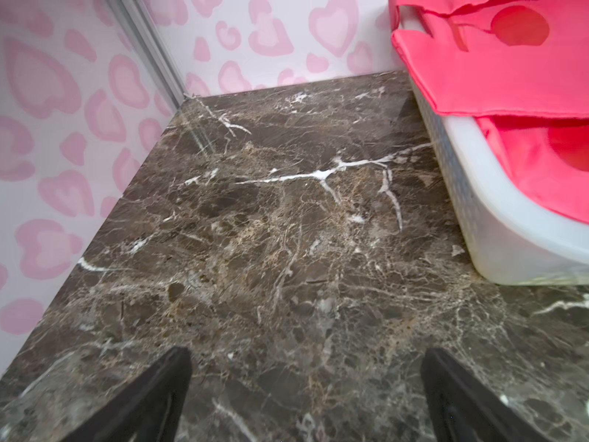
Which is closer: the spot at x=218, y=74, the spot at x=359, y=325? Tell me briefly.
Should be the spot at x=359, y=325.

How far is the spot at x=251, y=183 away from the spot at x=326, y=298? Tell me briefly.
Around 6.0 inches, point to point.

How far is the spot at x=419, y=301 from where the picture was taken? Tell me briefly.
Approximately 6.9 inches.

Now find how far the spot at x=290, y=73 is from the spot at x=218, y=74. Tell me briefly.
Somewhere around 4.7 inches.

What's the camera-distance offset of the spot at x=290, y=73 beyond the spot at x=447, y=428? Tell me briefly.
12.6 inches.

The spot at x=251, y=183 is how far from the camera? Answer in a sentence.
The spot at x=251, y=183 sits about 11.1 inches away.

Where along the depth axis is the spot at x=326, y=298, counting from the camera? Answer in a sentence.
The depth is 7.5 inches.

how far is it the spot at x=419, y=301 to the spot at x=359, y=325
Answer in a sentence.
They're about 1.8 inches apart.

